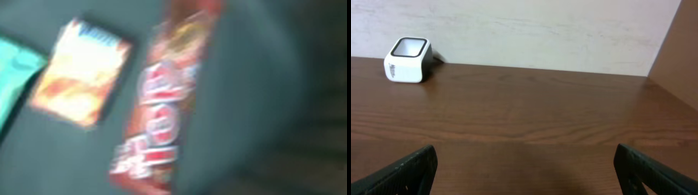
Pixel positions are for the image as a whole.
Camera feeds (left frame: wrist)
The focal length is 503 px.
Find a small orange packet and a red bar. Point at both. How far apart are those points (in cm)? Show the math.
Small orange packet: pixel (80, 72), depth ≈ 39.6 cm
Red bar: pixel (162, 90), depth ≈ 41.2 cm
Gap across the image ≈ 6.7 cm
Depth gap = 41.2 - 39.6 = 1.6 cm
Total distance = sqrt(gap across the image^2 + depth gap^2) = sqrt(6.7^2 + 1.6^2) = 6.9 cm
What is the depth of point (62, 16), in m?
0.433
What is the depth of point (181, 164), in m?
0.410
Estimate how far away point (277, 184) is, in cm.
32.2
